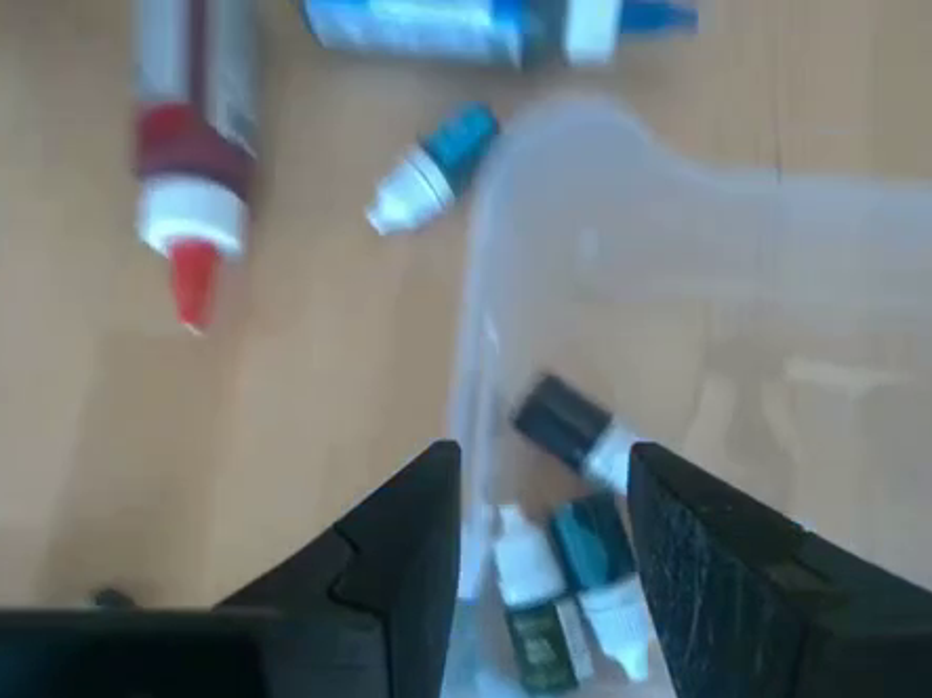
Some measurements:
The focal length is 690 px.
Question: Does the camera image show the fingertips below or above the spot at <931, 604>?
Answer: above

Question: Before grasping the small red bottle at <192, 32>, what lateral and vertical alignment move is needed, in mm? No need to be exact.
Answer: left: 93 mm and up: 80 mm

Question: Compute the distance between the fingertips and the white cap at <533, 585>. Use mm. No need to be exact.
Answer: about 75 mm

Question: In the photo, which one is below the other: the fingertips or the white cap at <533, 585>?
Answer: the white cap at <533, 585>

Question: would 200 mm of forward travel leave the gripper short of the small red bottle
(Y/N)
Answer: N

